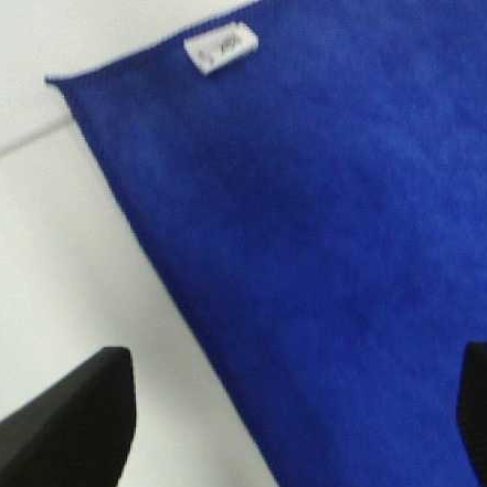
How much higher or lower than the tool line is the royal-blue towel at x=410, y=181, as seen by the wrist camera (inches)? -> 0.4 inches up
Are the gripper fingertips closer than 3.5 inches to the white tag at x=223, y=44? (yes/no) -> no
side-to-side offset of the royal-blue towel at x=410, y=181 from fingertips
(in inches) -> 2.1 inches to the right
Depth of the royal-blue towel at x=410, y=181 from the viewer (inches)? -> 9.7 inches
